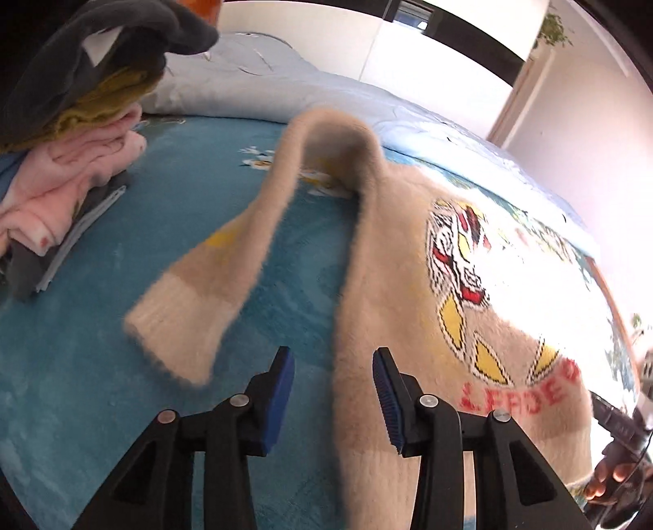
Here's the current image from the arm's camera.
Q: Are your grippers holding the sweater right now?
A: No, they're open and empty.
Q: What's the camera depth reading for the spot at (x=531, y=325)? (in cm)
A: 21.6 centimeters.
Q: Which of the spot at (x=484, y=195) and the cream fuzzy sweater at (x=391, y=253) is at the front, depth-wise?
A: The cream fuzzy sweater at (x=391, y=253).
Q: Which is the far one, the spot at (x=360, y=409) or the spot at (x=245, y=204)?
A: The spot at (x=245, y=204).
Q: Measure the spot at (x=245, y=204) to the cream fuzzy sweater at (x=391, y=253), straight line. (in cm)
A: 15.3 centimeters.
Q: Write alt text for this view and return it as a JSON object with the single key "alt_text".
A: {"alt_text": "Fuzzy beige sweater laid out on a teal bed beside a pile of clothes, with black gripper jaws in the foreground"}
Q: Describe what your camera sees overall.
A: A fuzzy beige sweater with a colourful design and red lettering lies spread on a bed with a teal patterned cover. A pile of clothes sits at the left, and a pale blue cover lies toward the white headboard. Black gripper jaws reach in from the bottom, and a hand holding a dark device shows at the right edge.
